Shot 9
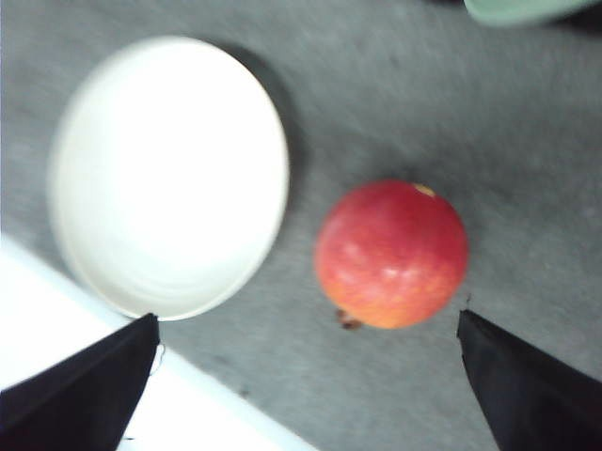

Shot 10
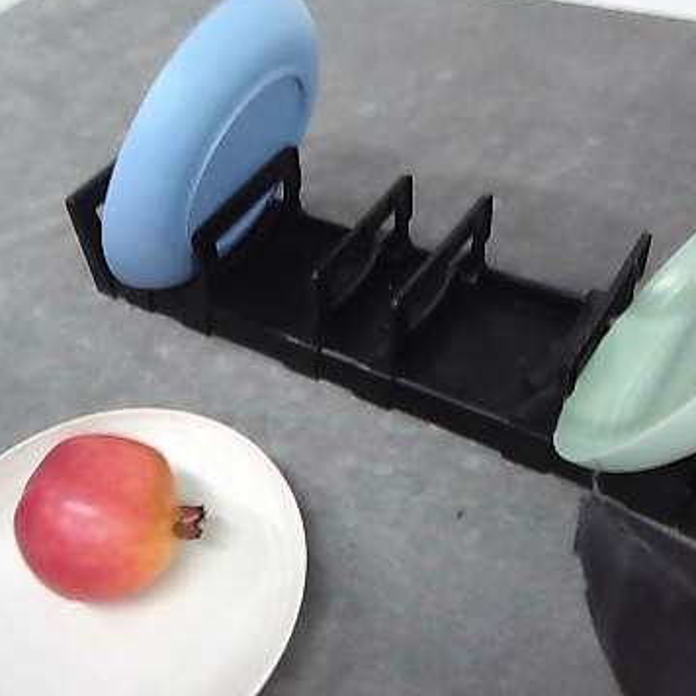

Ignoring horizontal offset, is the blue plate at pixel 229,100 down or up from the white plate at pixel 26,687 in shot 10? up
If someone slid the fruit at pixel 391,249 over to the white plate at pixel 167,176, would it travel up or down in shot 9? up
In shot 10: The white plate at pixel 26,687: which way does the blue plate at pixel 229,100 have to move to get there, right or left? left
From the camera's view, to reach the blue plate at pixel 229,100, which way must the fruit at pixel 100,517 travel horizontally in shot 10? right
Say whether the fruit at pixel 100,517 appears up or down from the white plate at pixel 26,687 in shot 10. up
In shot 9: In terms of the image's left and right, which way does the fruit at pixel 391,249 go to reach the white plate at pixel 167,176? left
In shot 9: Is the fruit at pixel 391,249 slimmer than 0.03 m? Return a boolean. false
